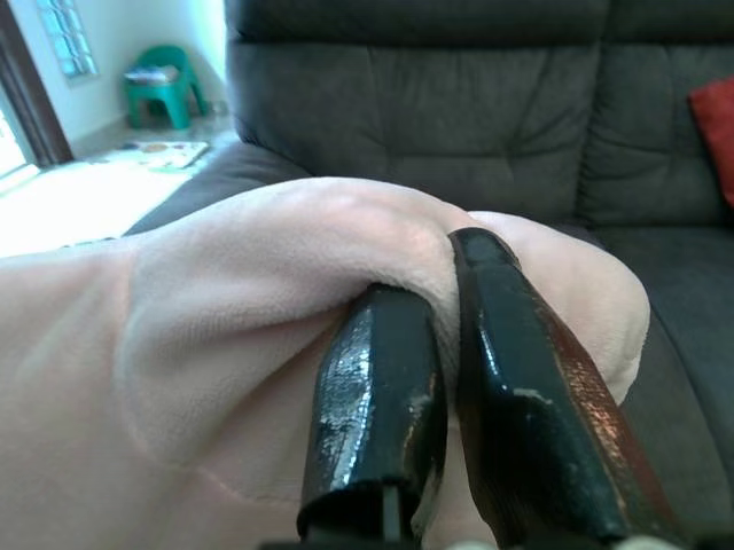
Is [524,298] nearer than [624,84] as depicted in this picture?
Yes

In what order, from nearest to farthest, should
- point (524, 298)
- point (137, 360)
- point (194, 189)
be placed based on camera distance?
1. point (524, 298)
2. point (137, 360)
3. point (194, 189)

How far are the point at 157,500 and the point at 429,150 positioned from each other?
2.684ft

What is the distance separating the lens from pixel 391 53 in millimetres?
836

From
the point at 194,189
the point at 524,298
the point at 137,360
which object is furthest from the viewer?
the point at 194,189

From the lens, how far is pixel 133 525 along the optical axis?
95mm

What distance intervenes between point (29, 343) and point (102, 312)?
0.019 metres

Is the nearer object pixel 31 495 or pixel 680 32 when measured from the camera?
pixel 31 495

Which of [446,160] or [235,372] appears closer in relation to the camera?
[235,372]

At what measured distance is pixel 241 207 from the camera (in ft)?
0.291

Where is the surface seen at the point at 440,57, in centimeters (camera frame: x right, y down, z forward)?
(12.5, -38.1, 83.4)

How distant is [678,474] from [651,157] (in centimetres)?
57.8

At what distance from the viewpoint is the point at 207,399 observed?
0.084 metres

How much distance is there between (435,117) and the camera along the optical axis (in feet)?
2.751

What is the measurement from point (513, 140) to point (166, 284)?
851 mm

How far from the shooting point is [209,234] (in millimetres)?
89

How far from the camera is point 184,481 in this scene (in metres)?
0.092

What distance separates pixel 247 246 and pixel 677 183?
969mm

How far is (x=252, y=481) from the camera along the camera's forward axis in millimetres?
90

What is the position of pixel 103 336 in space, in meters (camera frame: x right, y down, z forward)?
(-0.057, 0.014, 0.099)

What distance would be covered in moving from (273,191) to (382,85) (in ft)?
2.664

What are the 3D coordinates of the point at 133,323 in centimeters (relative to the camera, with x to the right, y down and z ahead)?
(-4.7, 1.1, 9.1)

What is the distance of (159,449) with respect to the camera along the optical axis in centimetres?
9.0
